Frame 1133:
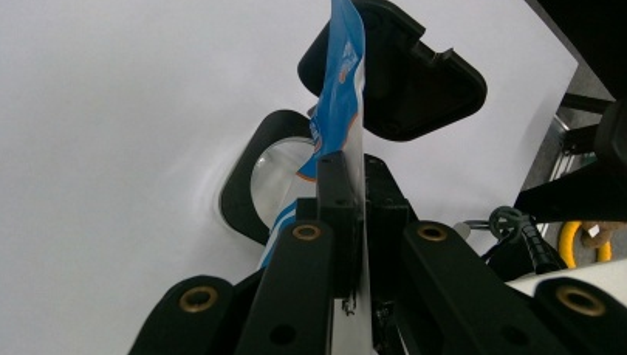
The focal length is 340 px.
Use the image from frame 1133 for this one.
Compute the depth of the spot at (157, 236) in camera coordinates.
23.1 cm.
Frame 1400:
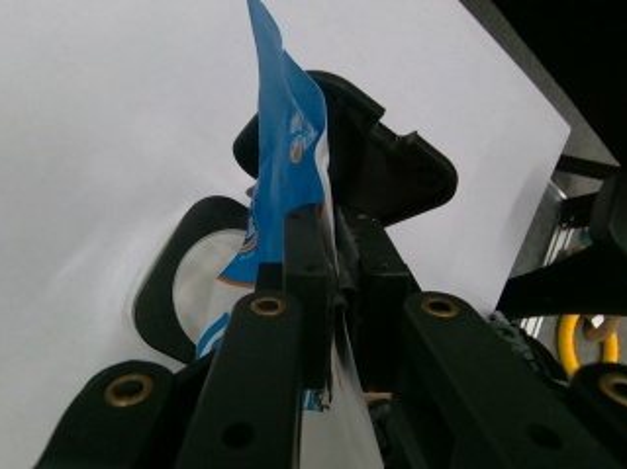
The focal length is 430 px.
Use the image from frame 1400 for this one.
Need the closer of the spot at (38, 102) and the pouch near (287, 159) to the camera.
The pouch near (287, 159).
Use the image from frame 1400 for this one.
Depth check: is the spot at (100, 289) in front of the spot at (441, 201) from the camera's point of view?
No.
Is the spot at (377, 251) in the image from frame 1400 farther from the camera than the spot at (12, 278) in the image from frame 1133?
No.
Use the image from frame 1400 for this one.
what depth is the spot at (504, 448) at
4.9 cm.
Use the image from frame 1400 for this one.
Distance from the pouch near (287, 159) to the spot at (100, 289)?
16.4 cm.
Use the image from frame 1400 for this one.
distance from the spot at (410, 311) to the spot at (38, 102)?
25.0 cm.
